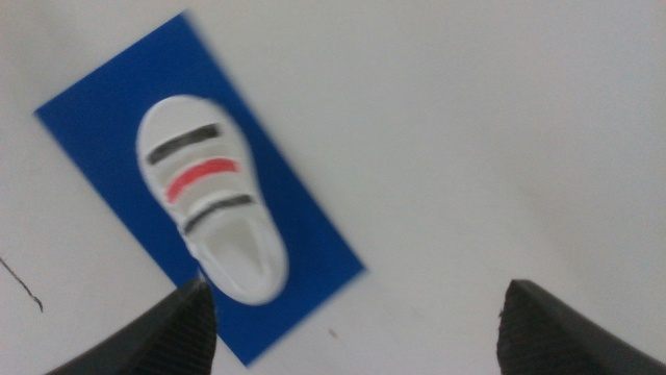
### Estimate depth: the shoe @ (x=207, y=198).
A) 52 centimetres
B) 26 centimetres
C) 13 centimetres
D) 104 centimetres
B

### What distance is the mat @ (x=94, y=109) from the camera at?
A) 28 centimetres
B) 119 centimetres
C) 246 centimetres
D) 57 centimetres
A

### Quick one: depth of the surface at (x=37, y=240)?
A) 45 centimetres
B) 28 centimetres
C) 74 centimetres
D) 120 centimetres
B

